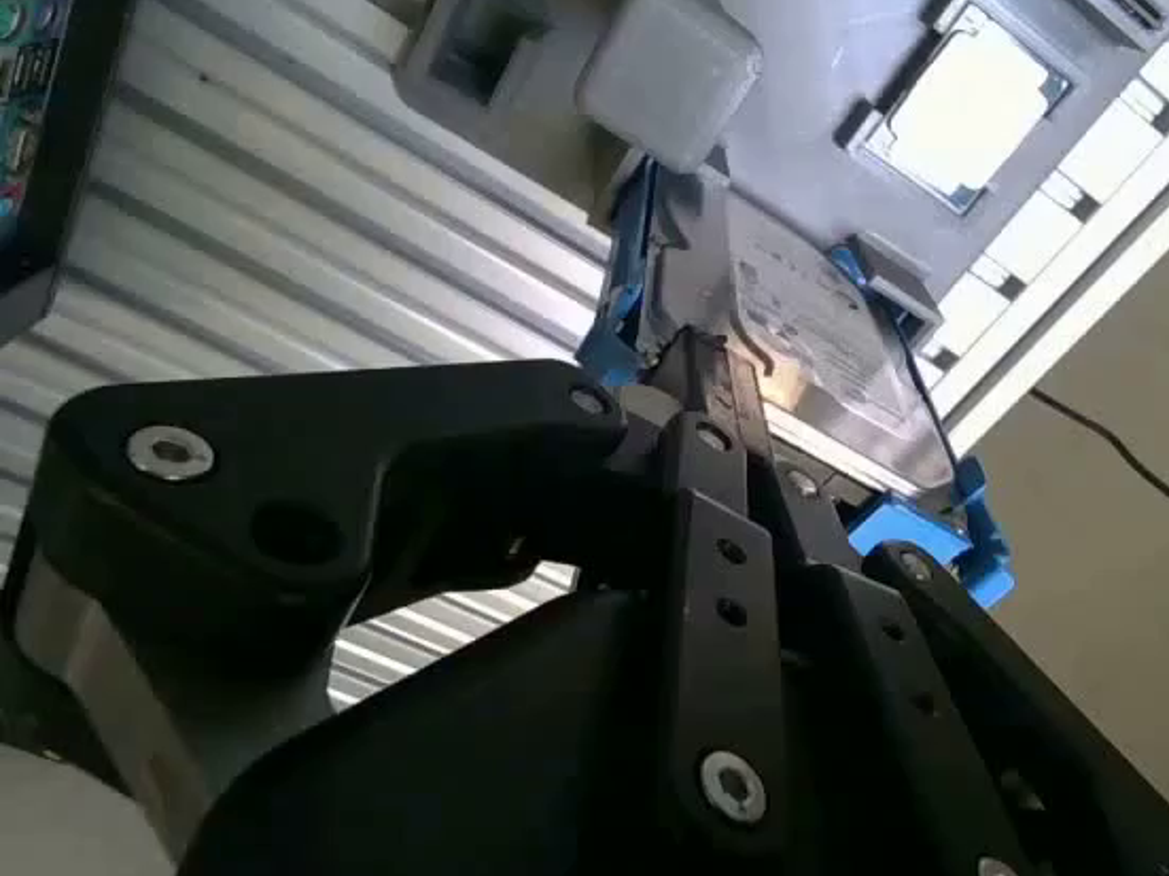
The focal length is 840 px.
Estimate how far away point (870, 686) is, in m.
0.084
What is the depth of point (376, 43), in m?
0.310
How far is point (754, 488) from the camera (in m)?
0.126
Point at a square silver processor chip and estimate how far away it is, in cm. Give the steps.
Location: (983, 92)
Endpoints: (918, 77), (1011, 154)
Span in the image = sqrt((1011 - 918)**2 + (154 - 77)**2) = 121 px
Actual span ~ 4.5 cm
Distance = focal length * actual span / span in the image = 840 * 4.5 / 121 = 31.2 cm
